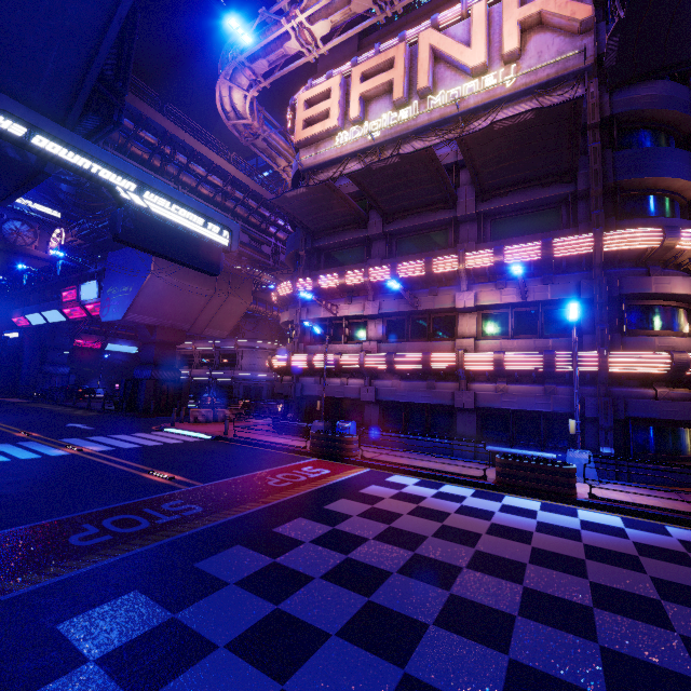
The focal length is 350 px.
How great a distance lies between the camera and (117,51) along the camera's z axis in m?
8.24

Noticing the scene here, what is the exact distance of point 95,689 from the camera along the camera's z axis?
329 centimetres

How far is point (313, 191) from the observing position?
57.4 feet

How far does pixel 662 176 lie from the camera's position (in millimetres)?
13633

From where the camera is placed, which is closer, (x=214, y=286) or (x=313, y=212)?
(x=313, y=212)

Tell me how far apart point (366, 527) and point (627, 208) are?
1642cm

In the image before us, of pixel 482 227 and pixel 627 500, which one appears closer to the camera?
pixel 627 500

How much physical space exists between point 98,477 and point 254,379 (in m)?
38.9

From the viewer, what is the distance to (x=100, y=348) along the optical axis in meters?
52.4

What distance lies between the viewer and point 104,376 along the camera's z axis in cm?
5288

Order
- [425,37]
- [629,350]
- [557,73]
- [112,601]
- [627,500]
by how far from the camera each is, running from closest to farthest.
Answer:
[112,601]
[627,500]
[629,350]
[557,73]
[425,37]

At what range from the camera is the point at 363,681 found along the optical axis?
3.54 m

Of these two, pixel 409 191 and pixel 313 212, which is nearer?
pixel 409 191

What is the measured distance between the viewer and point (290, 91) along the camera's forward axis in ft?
253

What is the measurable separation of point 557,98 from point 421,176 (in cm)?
678

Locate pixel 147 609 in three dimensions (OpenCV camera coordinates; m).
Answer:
(-2.56, 3.41, 4.47)

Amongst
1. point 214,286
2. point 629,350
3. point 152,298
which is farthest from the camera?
point 214,286

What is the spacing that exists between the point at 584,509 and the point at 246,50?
29425mm

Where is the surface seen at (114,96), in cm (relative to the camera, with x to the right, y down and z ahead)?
(-560, -604, 839)

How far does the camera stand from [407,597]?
5.04 meters

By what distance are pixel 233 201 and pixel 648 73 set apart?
26.3 meters

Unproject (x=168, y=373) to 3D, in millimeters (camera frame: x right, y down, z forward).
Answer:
(-15671, 2444, 30672)

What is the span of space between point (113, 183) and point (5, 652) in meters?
7.51
